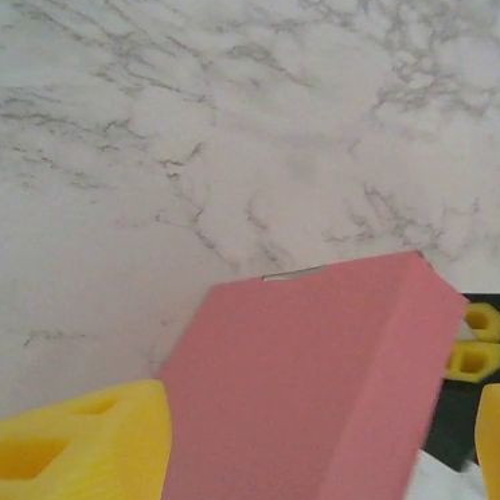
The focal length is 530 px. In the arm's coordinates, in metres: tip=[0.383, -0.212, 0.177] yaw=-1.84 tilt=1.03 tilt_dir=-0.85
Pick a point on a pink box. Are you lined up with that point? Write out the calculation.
Pink box: at (301, 382)
Spot straight below the gripper: (51, 400)
Gap right in the image ~ 0.041 m
Gap up in the image ~ 0.007 m
Image right, in the arm's axes = (cos(yaw), sin(yaw)) = (cos(-1.84), sin(-1.84)) = (-0.266, -0.964)
Image up, in the arm's axes = (-sin(yaw), cos(yaw)) = (0.964, -0.266)
Move = gap right * image right + gap up * image up = 0.041 * (-0.266, -0.964) + 0.007 * (0.964, -0.266) = (-0.004, -0.041) m
New position = tip + move = (0.383, -0.212) + (-0.004, -0.041) = (0.379, -0.253) m
Length of the move = sqrt((-0.004)**2 + (-0.041)**2) = 0.041 m
Lined up (within 0.02 m)? 0.041 >= 0.02, so no
